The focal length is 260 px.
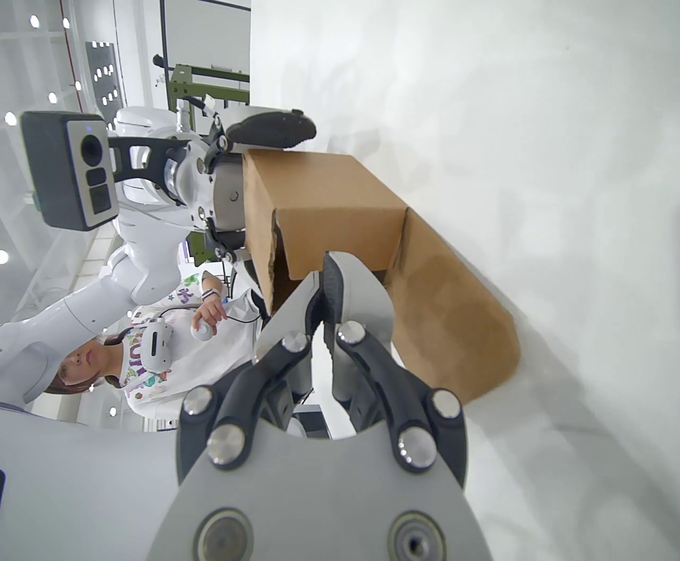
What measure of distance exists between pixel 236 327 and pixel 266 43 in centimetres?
77.4

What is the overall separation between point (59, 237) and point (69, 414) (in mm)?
3126

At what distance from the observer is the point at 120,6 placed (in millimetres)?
3679

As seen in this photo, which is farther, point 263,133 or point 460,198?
point 263,133

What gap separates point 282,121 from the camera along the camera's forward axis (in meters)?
0.15

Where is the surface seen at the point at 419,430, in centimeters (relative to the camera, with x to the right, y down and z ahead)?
(2.0, 3.9, 5.7)

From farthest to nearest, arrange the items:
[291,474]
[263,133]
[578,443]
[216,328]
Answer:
[216,328], [263,133], [578,443], [291,474]

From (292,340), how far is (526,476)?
118 millimetres

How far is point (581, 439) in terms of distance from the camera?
78 millimetres

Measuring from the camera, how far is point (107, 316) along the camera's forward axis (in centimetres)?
44.0

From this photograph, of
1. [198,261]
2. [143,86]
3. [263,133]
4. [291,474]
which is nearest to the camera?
[291,474]

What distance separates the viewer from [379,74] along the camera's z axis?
0.506ft

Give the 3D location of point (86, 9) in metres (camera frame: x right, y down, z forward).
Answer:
(-4.306, -4.394, 3.702)

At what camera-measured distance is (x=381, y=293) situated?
99 millimetres

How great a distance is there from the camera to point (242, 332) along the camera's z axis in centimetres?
85.7

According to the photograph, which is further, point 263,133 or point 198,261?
point 198,261

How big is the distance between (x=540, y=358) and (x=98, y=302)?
60.5 centimetres

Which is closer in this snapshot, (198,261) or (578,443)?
(578,443)

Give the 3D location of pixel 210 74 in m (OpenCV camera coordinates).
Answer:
(-0.405, -0.616, 0.791)

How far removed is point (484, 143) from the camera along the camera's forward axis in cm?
10.1

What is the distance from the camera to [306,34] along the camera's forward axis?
235 mm

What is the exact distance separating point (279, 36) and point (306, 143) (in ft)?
0.53

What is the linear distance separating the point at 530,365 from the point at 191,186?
9.87 inches
